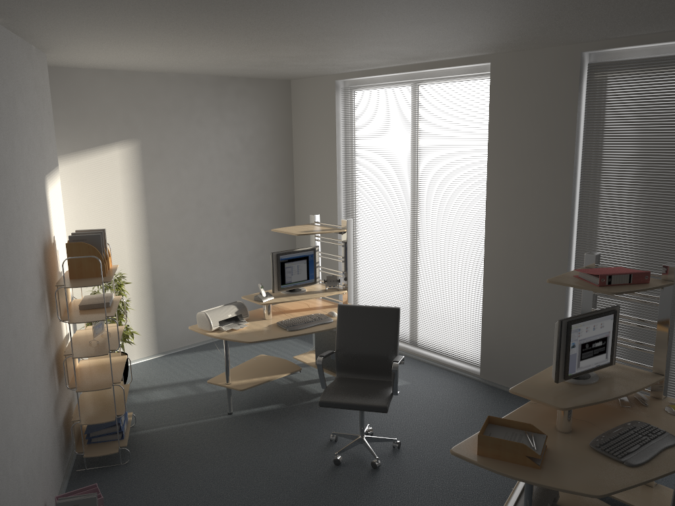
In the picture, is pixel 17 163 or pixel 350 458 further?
pixel 350 458

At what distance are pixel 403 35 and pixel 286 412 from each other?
125 inches

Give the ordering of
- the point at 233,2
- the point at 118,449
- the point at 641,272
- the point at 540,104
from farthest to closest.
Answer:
the point at 540,104, the point at 118,449, the point at 641,272, the point at 233,2

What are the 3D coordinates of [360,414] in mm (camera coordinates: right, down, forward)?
(169, 1196, 4339)

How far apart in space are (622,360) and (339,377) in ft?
6.52

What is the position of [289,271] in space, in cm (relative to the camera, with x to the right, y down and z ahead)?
(-45, 17, 538)

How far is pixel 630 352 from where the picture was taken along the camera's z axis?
4.58 metres

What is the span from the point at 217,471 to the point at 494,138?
3521mm

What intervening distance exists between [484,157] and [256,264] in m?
3.06

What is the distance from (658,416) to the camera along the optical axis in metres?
3.35

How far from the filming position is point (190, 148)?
6296mm

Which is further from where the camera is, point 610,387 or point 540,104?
point 540,104

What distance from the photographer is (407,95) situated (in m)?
6.00

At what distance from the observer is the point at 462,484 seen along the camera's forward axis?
3.97 m

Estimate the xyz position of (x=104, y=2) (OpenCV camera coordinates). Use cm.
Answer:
(-112, -121, 281)

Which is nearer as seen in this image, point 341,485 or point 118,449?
point 341,485

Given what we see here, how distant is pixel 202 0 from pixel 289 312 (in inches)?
124

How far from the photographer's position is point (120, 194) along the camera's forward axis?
5.86 meters

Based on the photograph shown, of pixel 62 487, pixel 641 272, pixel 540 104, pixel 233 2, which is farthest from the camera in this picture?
pixel 540 104

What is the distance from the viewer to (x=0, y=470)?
2795mm

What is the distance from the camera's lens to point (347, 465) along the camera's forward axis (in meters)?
4.22

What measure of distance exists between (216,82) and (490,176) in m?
3.17

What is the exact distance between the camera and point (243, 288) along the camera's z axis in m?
7.01
